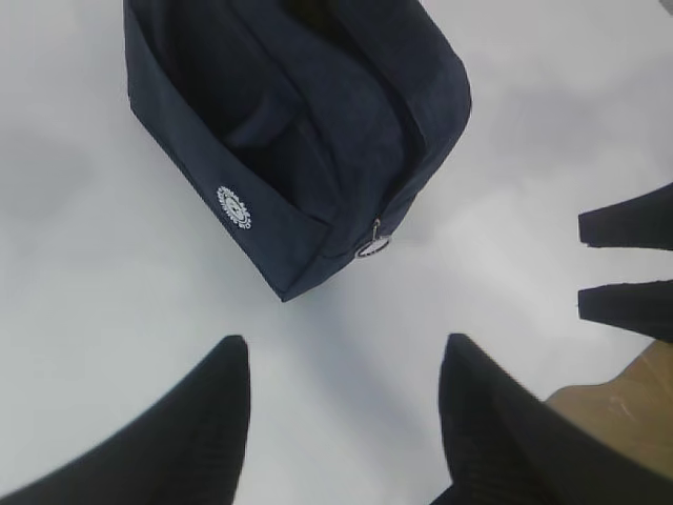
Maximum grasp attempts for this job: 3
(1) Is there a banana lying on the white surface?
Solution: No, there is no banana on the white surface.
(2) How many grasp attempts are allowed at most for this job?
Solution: At most 3 grasp attempts are allowed.
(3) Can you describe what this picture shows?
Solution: A dark navy fabric item with a round white emblem and a small metal ring lies on a white surface, with dark gripper fingers at the bottom and two dark pointed tips at the right.
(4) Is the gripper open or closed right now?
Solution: The gripper is open, with a wide gap between its two dark fingers.
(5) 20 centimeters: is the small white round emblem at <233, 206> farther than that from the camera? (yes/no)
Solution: Yes
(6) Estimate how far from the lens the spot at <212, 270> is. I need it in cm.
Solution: 41.1
